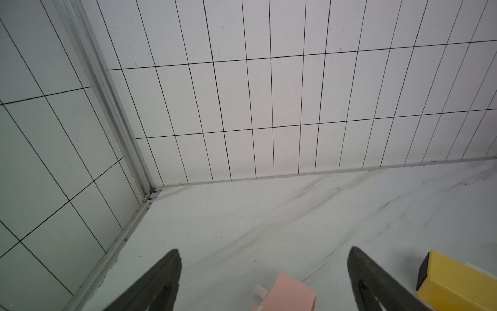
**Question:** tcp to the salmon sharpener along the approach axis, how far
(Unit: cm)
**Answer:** 5.5 centimetres

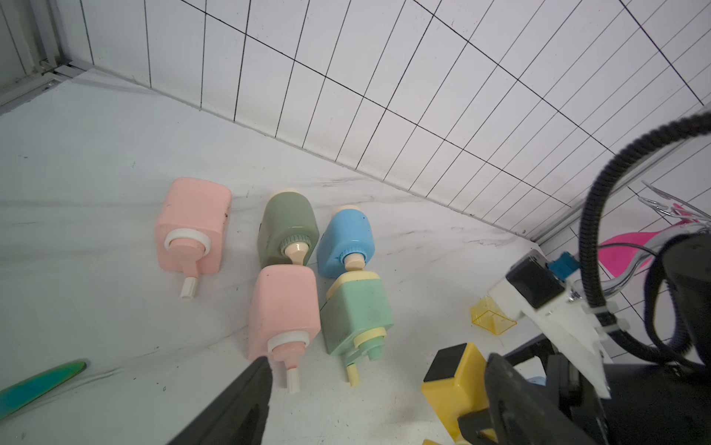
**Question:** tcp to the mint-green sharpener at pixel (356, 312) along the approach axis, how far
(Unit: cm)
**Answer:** 12.5 centimetres

